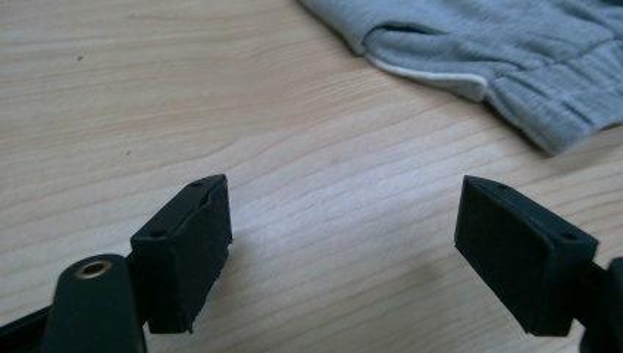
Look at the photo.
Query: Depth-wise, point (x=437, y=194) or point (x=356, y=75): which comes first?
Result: point (x=437, y=194)
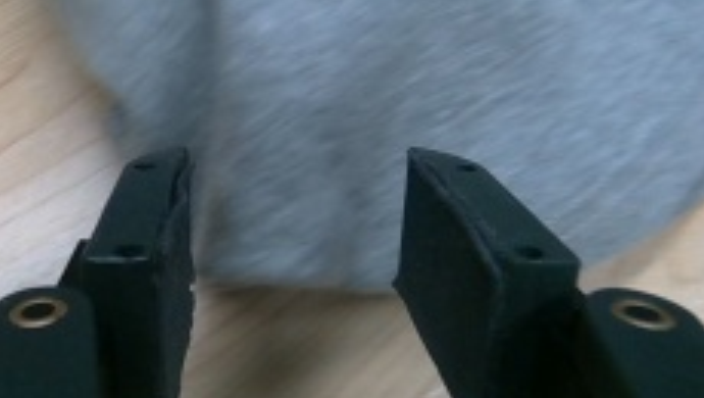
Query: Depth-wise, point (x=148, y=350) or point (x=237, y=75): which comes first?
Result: point (x=148, y=350)
